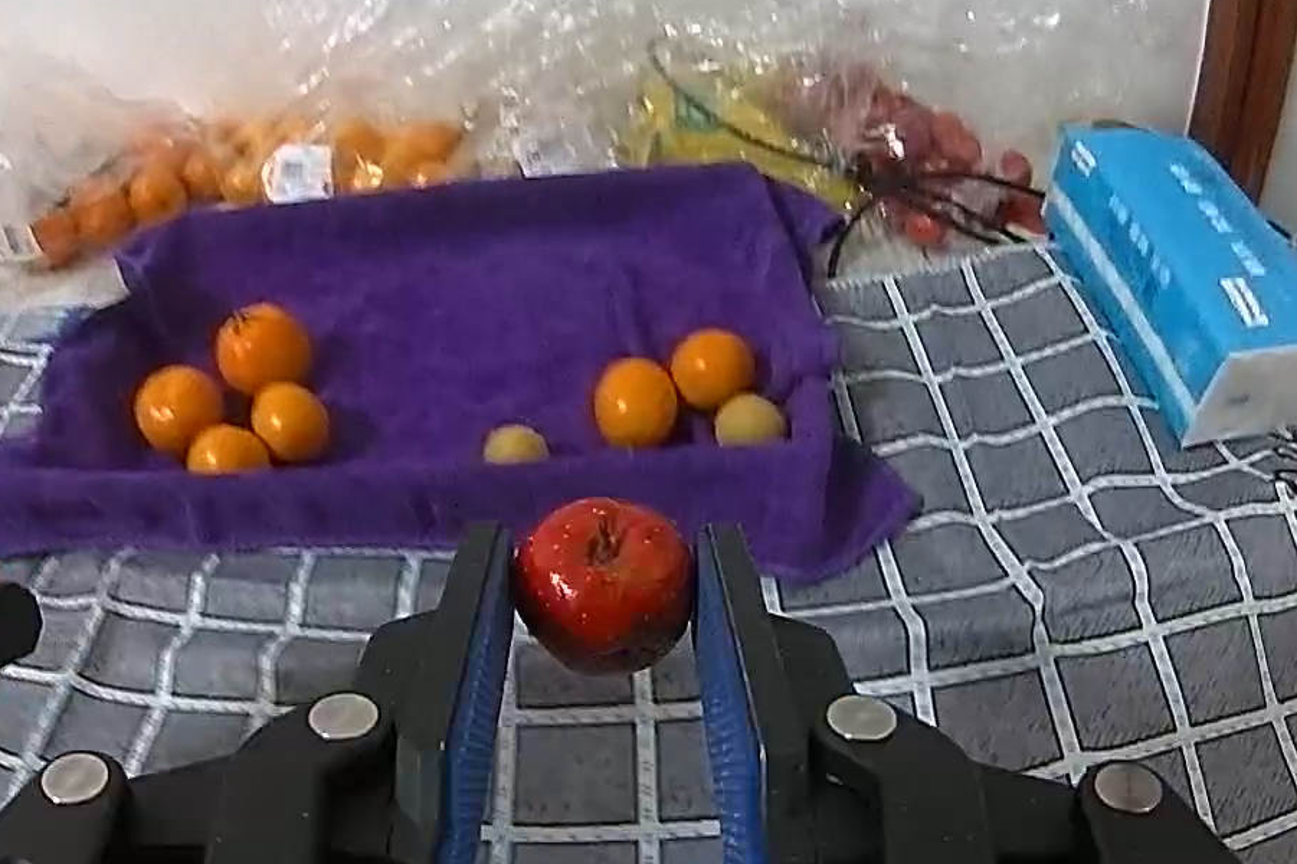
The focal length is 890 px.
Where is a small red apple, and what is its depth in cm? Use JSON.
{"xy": [603, 576], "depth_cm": 10.3}
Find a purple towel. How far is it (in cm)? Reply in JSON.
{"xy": [459, 310], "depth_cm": 43.2}
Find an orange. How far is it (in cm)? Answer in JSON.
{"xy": [180, 401], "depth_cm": 35.4}
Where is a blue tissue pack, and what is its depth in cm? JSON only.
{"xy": [1212, 303], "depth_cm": 29.1}
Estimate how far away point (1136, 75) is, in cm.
54.5
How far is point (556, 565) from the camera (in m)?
0.105
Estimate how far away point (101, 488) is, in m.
0.313
